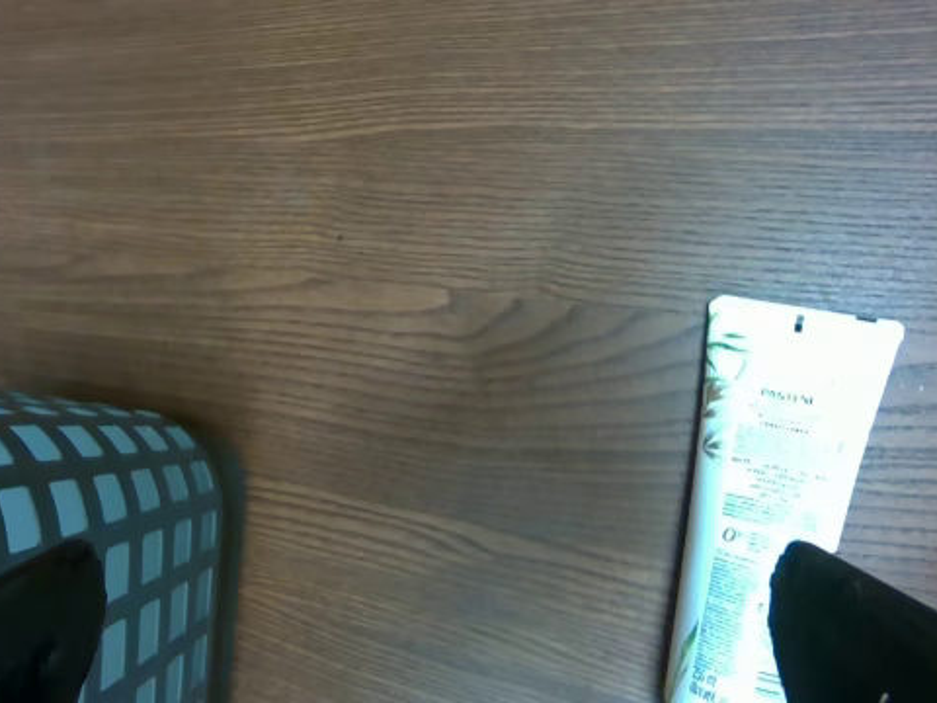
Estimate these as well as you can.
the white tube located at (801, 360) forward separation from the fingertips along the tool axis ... 18 cm.
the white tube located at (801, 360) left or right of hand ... Right.
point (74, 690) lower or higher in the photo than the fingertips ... Lower.
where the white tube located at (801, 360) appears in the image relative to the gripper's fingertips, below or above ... Above.
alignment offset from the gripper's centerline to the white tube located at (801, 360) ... Right 17 cm, then down 5 cm.
